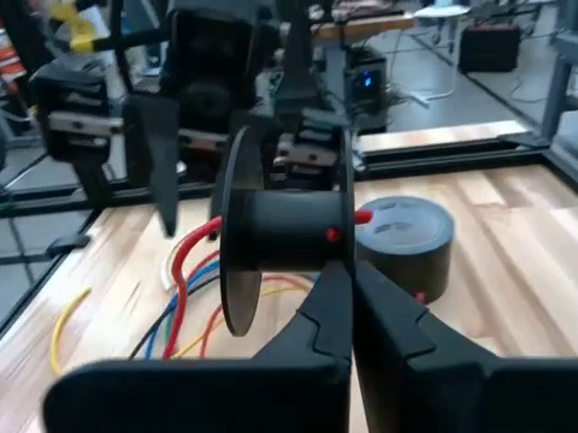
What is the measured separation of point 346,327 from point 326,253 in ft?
0.178

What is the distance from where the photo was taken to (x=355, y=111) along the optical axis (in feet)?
8.830

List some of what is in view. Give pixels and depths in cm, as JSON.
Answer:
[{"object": "black spool", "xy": [277, 235], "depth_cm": 12.3}]

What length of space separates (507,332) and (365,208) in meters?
0.186

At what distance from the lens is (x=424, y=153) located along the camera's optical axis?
0.649 m

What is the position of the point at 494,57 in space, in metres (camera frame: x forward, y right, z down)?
(3.505, 1.933, -1.500)

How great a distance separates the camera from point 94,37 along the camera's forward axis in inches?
9.20

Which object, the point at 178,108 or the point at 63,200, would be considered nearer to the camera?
the point at 178,108

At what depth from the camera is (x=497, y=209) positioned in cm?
51.4

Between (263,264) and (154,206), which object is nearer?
(263,264)

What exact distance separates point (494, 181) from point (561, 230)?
139 mm

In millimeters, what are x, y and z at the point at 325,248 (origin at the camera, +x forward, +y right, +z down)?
(120, 12, 10)

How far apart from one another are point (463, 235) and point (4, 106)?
13.114 feet

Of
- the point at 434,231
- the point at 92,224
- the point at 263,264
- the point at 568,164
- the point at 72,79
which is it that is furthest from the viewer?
the point at 92,224

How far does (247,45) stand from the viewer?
0.225m

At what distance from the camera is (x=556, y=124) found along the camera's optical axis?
70.75 inches

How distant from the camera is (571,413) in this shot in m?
0.033

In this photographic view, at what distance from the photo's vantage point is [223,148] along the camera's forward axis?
0.821 ft
